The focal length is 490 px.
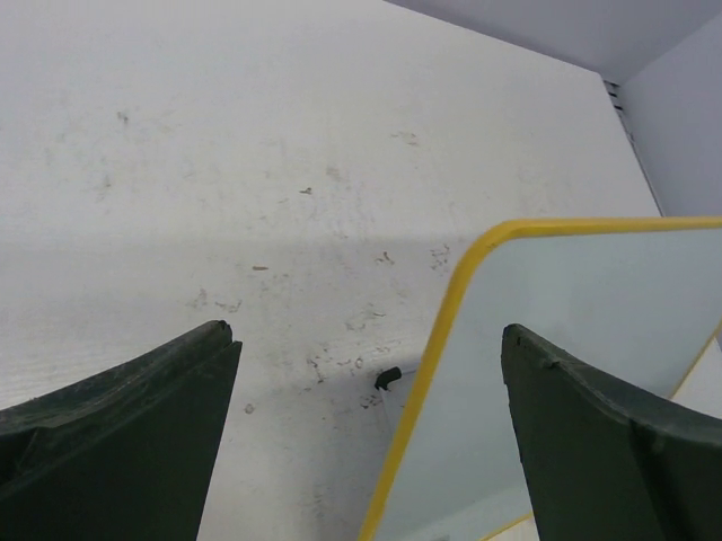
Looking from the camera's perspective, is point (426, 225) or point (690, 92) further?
point (690, 92)

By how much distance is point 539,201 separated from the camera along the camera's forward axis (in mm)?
630

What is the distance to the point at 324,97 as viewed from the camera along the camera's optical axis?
0.505 metres

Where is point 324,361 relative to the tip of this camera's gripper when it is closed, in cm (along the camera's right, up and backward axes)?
(-3.0, -5.4, -24.4)

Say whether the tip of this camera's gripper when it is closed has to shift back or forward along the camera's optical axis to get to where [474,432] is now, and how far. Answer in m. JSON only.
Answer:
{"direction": "forward", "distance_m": 0.128}

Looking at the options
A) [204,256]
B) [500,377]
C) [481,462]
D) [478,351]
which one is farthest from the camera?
[204,256]

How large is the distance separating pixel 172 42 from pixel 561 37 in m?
0.616

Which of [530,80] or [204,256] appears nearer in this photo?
[204,256]

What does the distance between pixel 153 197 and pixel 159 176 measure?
20 millimetres

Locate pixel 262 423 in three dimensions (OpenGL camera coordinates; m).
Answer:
(-0.070, -0.109, -0.351)

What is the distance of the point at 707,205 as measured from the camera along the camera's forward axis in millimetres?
811

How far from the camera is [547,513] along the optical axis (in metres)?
0.104

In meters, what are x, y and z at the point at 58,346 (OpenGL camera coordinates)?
(-0.188, -0.047, -0.308)

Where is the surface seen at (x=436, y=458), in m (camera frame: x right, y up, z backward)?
(0.042, -0.105, -0.270)

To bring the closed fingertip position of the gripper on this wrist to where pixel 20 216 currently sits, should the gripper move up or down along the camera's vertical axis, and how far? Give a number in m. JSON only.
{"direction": "up", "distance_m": 0.054}

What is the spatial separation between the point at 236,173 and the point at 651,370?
375 millimetres

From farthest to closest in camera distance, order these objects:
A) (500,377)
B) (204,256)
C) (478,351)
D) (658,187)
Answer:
(658,187) → (204,256) → (500,377) → (478,351)

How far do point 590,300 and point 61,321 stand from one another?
0.321 meters

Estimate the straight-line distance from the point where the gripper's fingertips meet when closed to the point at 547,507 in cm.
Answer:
6.9

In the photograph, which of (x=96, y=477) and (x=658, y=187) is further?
(x=658, y=187)

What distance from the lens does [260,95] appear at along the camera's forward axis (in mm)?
464

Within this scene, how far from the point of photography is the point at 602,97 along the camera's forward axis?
0.850m

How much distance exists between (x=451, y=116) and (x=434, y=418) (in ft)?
1.475

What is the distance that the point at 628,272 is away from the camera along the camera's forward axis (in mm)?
270

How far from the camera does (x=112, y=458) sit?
8.4 cm

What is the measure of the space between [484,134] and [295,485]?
0.476m

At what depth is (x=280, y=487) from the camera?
0.341m
